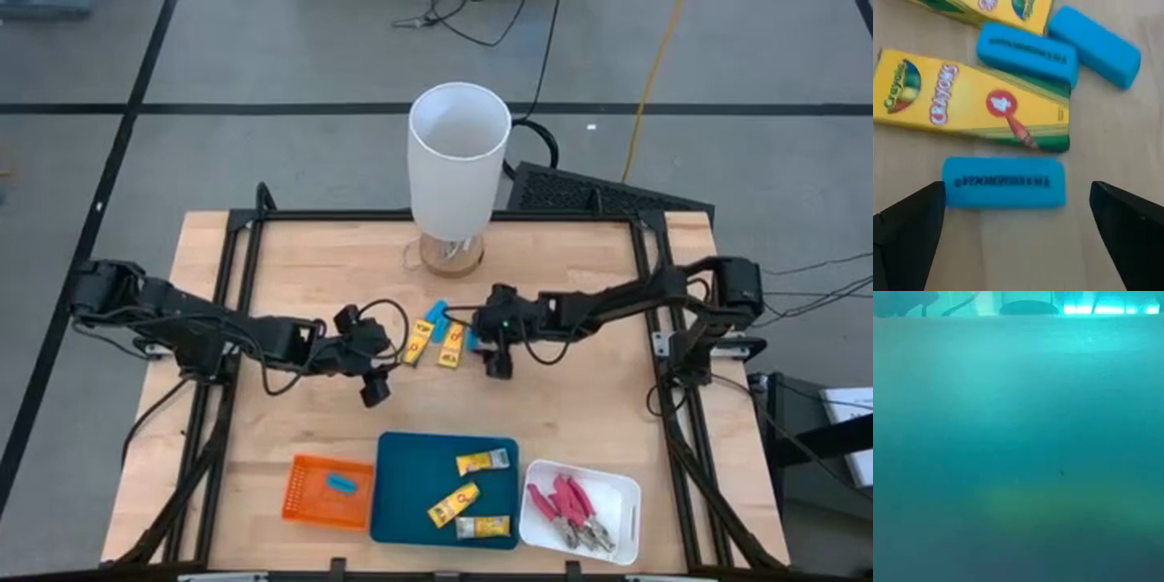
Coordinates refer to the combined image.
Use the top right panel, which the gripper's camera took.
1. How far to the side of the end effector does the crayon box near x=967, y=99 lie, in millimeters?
Should be 23 mm left.
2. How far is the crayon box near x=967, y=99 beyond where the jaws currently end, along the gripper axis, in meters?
Around 0.030 m to go.
